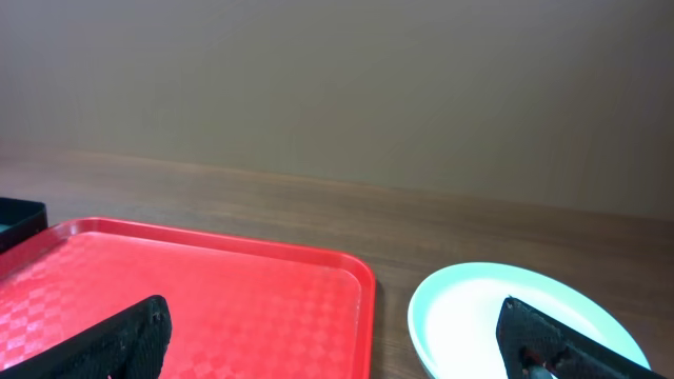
the depth at the tray at (270, 300)?
0.352 metres
Identify whether the tray at (270, 300) is left or right of the gripper in the image.
left
Please tell me the depth of the plate at (459, 295) as seen from the camera.
0.362 metres
Test item: indicate whether the plate at (459, 295) is located left or right of the gripper.
right
